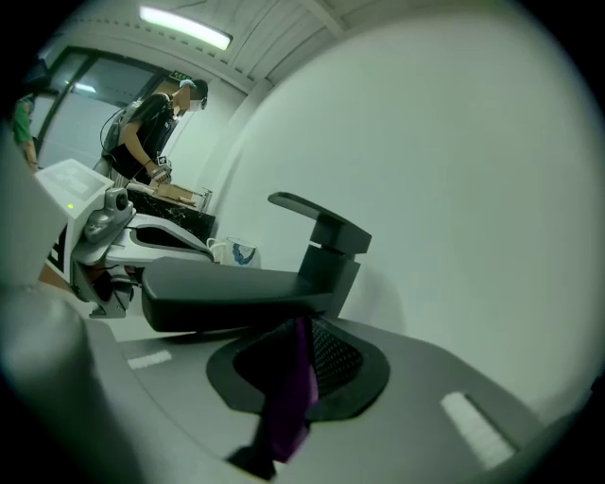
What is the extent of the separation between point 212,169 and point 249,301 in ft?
6.08

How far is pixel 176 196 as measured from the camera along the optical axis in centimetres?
116.0

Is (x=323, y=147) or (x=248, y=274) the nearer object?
(x=248, y=274)

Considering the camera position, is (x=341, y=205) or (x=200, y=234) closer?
(x=341, y=205)

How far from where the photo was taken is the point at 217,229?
669mm

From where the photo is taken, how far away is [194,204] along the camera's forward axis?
1.19 meters

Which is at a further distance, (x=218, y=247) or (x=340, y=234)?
(x=218, y=247)

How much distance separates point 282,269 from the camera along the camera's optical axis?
10.41 inches

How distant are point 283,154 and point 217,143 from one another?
64.25 inches

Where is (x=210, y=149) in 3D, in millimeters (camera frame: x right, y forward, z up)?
(-1179, 1431, 1153)

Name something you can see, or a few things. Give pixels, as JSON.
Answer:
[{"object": "cloth", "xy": [293, 388]}, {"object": "spout", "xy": [236, 284]}]

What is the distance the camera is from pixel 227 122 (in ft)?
4.78

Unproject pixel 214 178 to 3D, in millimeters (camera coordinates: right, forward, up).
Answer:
(-982, 1341, 690)

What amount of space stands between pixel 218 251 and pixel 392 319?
34.3cm

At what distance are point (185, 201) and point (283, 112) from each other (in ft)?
4.12

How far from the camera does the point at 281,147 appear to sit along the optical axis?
42.1 cm

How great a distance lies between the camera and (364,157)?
196mm

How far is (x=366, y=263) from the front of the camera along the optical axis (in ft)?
0.52
